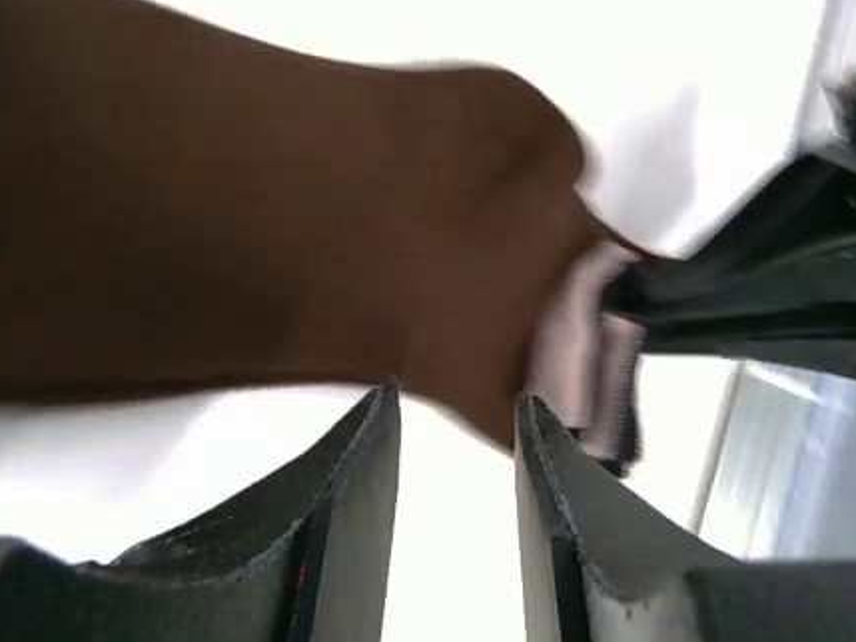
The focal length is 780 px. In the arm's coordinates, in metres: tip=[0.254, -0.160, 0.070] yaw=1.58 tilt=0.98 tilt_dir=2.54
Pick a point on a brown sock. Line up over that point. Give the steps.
Brown sock: at (120, 200)
Going straight down, the gripper lands at: (307, 359)
Offset right in the picture ≈ -0.042 m
Offset up in the picture ≈ 0.039 m
Picture right, in the arm's axes = (cos(yaw), sin(yaw)) = (cos(1.58), sin(1.58)) = (-0.009, 1.000)
Picture up, in the arm's axes = (-sin(yaw), cos(yaw)) = (-1.000, -0.009)
Move = offset right × picture right + offset up × picture up = -0.042 × (-0.009, 1.000) + 0.039 × (-1.000, -0.009) = (-0.039, -0.042) m
Goal = tip + move = (0.254, -0.160) + (-0.039, -0.042) = (0.215, -0.202) m
Distance to move = √((-0.039)² + (-0.042)²) = 0.057 m
Lined up before the move (within 0.02 m)? 0.057 ≥ 0.02, so no
